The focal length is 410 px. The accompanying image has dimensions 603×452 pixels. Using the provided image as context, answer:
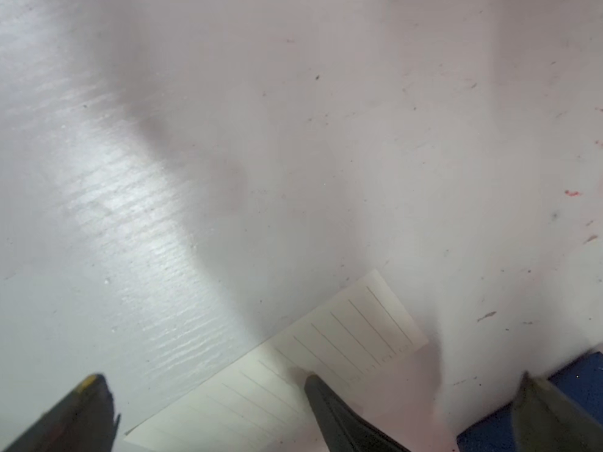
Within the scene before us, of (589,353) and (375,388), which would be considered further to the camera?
(589,353)

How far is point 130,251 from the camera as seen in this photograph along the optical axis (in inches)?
5.68

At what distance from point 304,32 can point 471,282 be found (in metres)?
0.14

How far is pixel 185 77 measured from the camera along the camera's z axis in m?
0.11

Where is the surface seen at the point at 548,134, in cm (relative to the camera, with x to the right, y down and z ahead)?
(9.8, -3.4, 15.8)

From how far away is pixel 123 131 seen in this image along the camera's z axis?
0.12 meters

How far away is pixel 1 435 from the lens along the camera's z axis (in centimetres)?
18.5

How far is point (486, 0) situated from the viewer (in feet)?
0.39

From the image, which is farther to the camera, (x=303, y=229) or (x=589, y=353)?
(x=589, y=353)

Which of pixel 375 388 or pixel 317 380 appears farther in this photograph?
pixel 375 388

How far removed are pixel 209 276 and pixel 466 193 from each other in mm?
107

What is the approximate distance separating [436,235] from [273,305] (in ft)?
0.24

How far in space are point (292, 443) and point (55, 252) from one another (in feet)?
0.56

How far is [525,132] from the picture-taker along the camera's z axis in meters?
0.15

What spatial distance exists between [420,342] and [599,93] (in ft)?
0.45

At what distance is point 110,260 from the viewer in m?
0.14

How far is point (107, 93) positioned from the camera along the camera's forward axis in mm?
111

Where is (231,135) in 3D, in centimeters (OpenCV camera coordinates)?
(-2.2, -2.7, 12.7)

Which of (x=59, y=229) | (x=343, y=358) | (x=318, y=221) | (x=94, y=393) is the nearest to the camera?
(x=94, y=393)

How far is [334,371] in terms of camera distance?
218 mm

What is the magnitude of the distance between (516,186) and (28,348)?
20.0 centimetres

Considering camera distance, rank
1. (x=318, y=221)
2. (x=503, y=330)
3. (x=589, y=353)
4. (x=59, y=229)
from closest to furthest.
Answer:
(x=59, y=229), (x=318, y=221), (x=503, y=330), (x=589, y=353)

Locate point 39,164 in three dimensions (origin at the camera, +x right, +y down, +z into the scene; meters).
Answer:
(-0.076, -0.017, 0.119)
